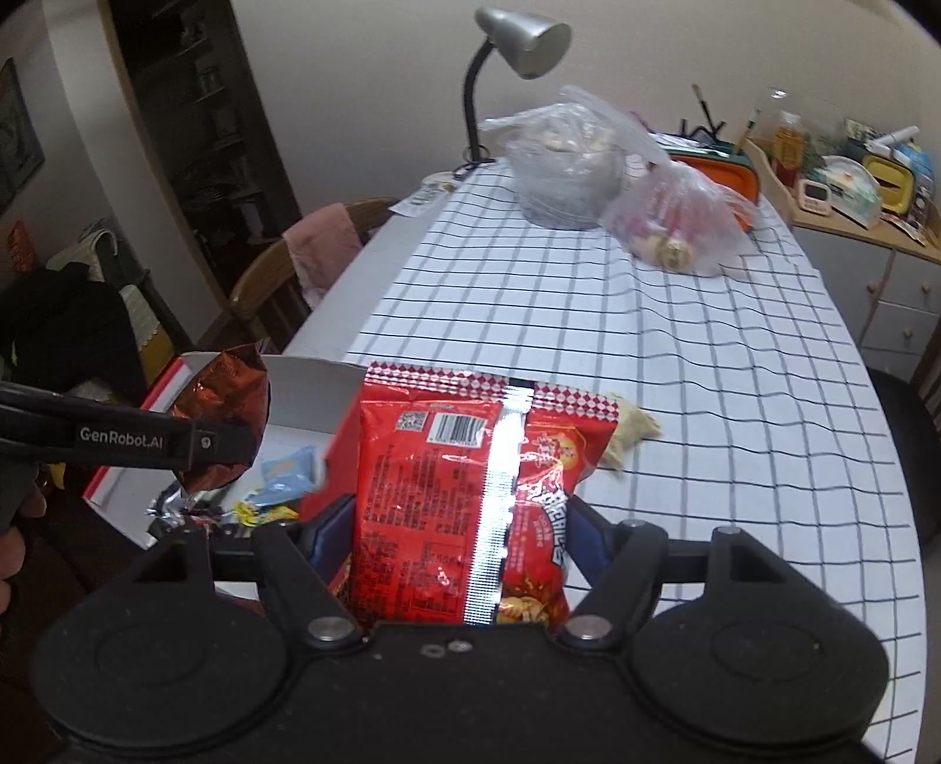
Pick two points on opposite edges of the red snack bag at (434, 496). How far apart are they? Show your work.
True size ~ 5.9 cm
Endpoints: (359, 492), (565, 504)
Size in the image = sqrt((565 - 359)**2 + (504 - 492)**2) = 206 px
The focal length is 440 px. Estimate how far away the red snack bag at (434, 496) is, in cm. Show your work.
Distance from the camera = focal length * true size / size in the image = 440 * 5.9 / 206 = 12.6 cm
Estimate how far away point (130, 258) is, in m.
1.461
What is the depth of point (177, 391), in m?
0.429
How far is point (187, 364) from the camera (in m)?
0.441
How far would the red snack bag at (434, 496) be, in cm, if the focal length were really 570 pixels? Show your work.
Distance from the camera = focal length * true size / size in the image = 570 * 5.9 / 206 = 16.3 cm
